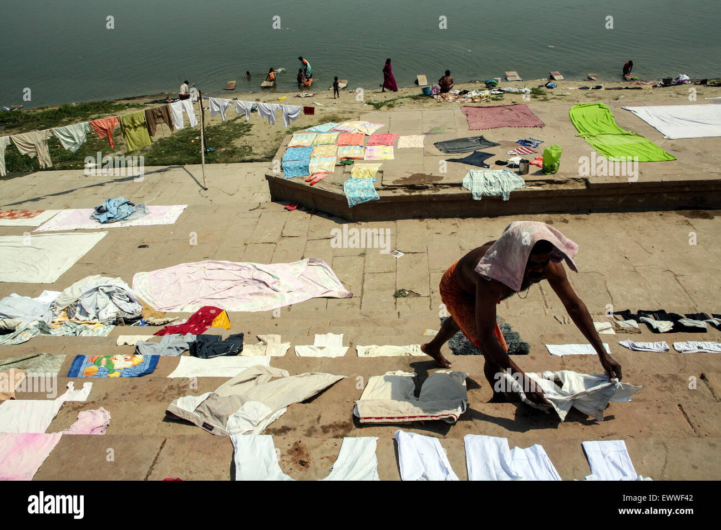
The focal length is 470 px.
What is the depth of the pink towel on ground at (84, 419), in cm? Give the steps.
Edges: (62, 431), (106, 431)
True span ≈ 32.1 cm
Apparent span = 106 − 62 = 44 px
Distance from the camera = focal length × true span / apparent span = 470 × 32.1 / 44 = 342.9 cm
